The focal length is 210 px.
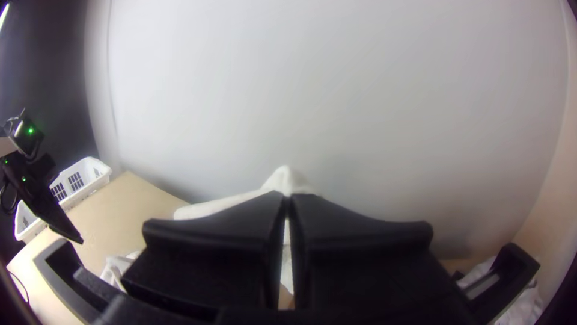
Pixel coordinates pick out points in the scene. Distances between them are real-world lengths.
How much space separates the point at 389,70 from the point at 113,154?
137.0 cm

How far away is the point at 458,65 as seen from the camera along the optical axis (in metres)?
0.298

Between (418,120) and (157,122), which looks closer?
(418,120)

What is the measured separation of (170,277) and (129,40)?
930mm

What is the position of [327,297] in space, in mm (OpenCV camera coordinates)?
(7, 30, 29)

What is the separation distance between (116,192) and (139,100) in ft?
1.181

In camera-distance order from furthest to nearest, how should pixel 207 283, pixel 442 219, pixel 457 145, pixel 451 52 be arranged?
pixel 442 219, pixel 457 145, pixel 451 52, pixel 207 283

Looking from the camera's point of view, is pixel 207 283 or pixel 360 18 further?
pixel 360 18

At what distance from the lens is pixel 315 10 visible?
1.188 feet

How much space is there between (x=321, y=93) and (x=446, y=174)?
35.5 centimetres

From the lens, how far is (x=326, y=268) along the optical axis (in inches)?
1.44

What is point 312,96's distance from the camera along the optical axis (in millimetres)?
427

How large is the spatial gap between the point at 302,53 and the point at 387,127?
0.767 feet

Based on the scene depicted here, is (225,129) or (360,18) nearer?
(360,18)

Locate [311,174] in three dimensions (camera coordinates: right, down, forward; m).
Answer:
(0.054, 0.086, 0.488)

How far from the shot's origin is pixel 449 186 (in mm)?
385

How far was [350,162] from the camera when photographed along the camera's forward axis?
448 mm

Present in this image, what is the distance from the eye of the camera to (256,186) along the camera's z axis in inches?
22.02

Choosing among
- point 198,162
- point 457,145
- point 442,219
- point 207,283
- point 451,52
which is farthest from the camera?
point 198,162

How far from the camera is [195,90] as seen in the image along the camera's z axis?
524 mm

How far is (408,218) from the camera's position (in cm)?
44.6

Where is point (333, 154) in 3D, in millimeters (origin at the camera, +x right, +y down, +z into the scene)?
(99, 36, 454)

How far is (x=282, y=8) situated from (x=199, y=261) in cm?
46.1
